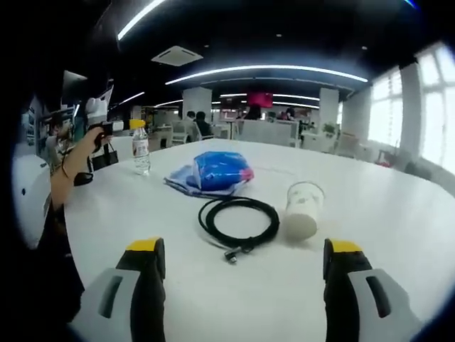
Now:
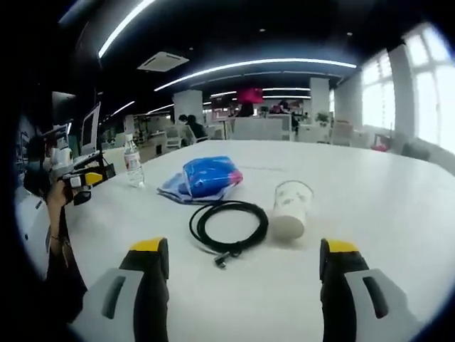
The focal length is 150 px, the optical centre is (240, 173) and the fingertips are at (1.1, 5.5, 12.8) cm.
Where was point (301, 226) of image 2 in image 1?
[315, 225]
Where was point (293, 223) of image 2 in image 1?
[307, 222]
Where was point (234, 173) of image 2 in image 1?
[245, 170]
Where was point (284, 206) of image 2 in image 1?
[298, 205]
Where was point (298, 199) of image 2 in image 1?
[312, 199]
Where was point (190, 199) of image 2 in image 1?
[198, 191]
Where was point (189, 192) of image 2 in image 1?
[198, 185]
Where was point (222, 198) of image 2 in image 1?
[233, 194]
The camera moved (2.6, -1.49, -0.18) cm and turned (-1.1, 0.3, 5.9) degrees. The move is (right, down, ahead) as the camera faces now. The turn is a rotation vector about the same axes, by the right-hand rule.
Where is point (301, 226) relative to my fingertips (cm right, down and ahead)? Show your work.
Same point in image 1: (315, 225)
Lens distortion: too large to triangulate
Estimated depth ≈ 19.2 cm
Right of the camera ≈ 8.8 cm
Down from the camera ≈ 7.5 cm
From the fingertips = (right, down, depth) − fingertips = (8.8, 7.5, 19.2) − (1.1, 5.5, 12.8) = (7.7, 2.0, 6.4) cm
If I closed now, would that point be between the fingertips? no
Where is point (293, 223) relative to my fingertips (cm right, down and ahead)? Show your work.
Same point in image 1: (307, 222)
Lens distortion: too large to triangulate
Estimated depth ≈ 19.5 cm
Right of the camera ≈ 7.6 cm
Down from the camera ≈ 7.1 cm
From the fingertips = (right, down, depth) − fingertips = (7.6, 7.1, 19.5) − (1.1, 5.5, 12.8) = (6.5, 1.6, 6.7) cm
If I closed now, would that point be between the fingertips? no
